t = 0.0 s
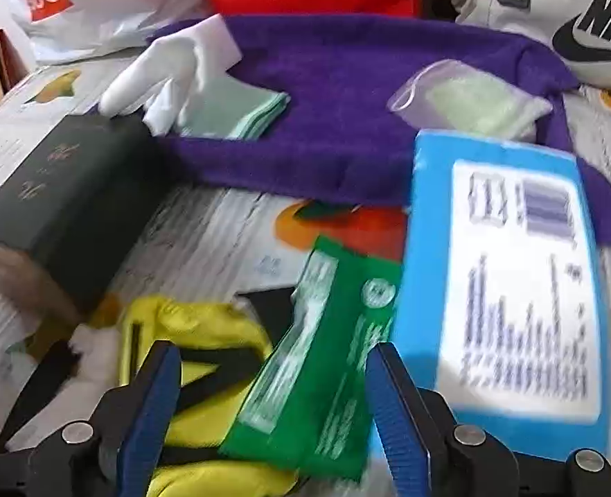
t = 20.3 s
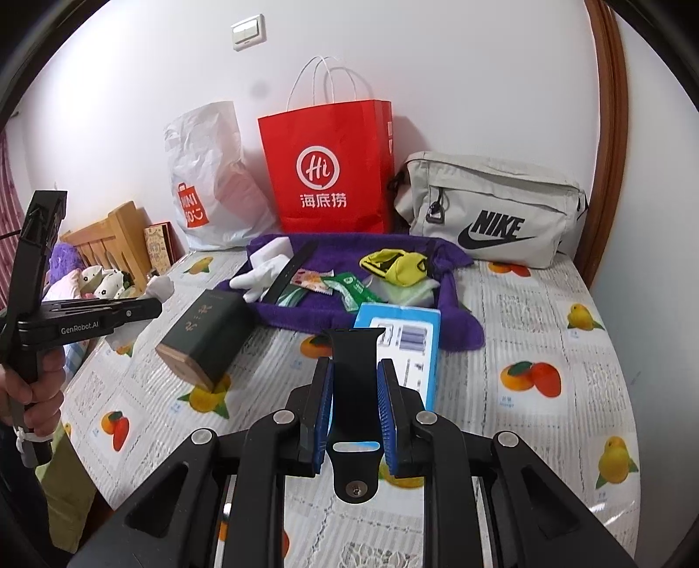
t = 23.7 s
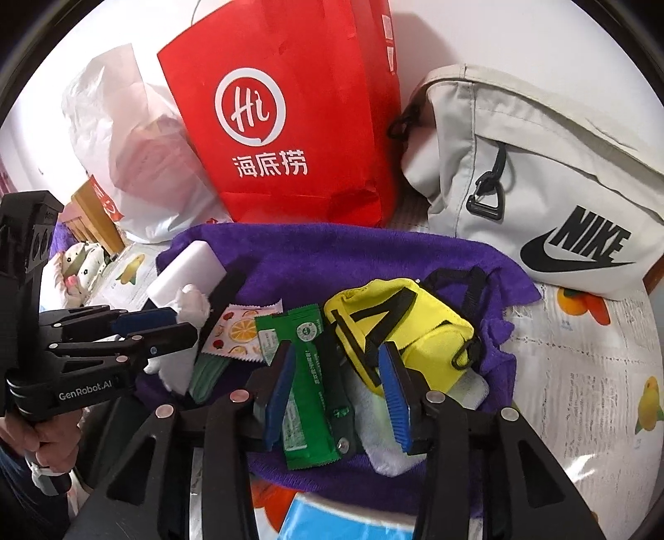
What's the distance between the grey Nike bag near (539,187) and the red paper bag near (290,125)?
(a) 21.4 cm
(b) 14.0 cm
a
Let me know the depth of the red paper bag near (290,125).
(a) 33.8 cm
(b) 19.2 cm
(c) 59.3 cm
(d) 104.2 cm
b
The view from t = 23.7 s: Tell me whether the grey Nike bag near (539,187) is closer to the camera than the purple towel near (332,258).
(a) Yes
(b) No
a
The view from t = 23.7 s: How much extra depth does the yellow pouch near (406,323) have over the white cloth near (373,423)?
2.2 cm
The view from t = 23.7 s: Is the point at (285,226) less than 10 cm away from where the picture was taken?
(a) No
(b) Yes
a
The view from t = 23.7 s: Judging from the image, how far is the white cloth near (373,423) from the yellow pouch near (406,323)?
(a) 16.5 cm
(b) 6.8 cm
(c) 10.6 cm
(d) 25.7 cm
b
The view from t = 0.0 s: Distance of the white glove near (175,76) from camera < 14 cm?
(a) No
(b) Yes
a
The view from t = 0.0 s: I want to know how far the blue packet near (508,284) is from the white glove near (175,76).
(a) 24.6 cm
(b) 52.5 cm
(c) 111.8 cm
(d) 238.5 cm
a
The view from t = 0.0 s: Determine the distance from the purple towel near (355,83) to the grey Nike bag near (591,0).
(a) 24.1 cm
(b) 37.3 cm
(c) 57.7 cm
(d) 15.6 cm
a
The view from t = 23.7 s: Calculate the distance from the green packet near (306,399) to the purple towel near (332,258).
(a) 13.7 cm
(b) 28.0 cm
a
